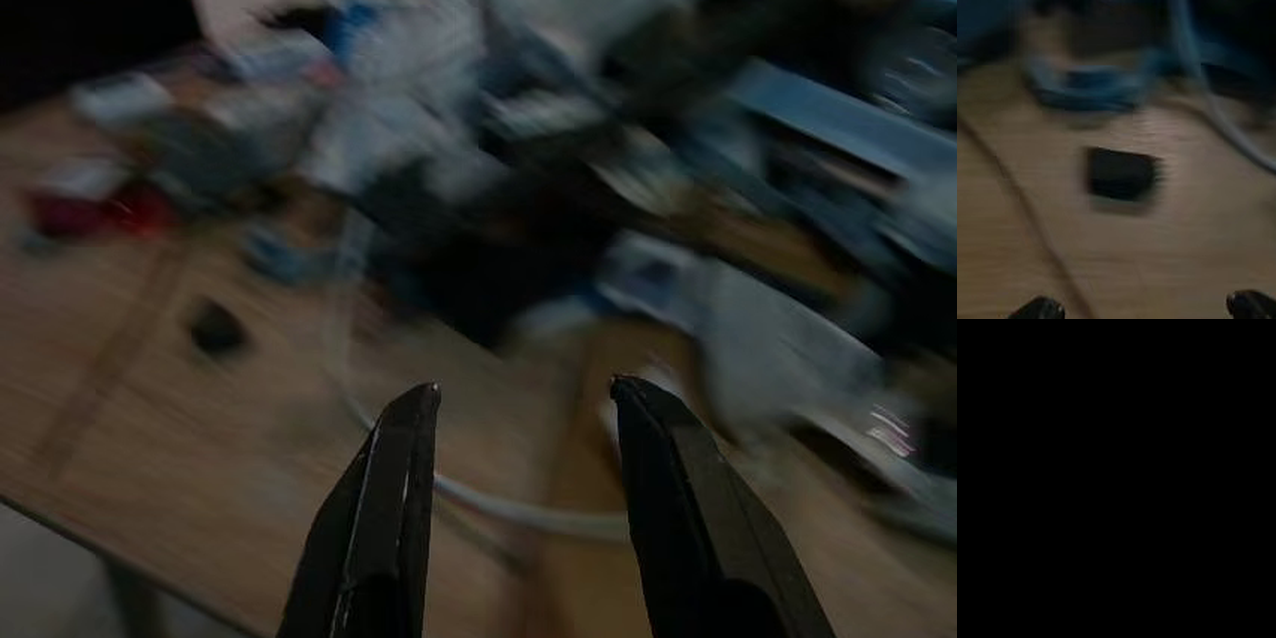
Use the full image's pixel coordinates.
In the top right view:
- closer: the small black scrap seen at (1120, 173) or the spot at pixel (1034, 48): the small black scrap seen at (1120, 173)
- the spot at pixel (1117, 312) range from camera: 8.1 inches
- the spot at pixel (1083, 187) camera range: 9.7 inches
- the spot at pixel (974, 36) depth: 11.3 inches
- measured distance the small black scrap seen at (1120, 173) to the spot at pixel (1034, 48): 4.2 inches
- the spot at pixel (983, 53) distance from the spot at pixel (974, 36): 0.9 inches
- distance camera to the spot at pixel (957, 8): 11.0 inches
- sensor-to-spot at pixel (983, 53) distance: 12.1 inches
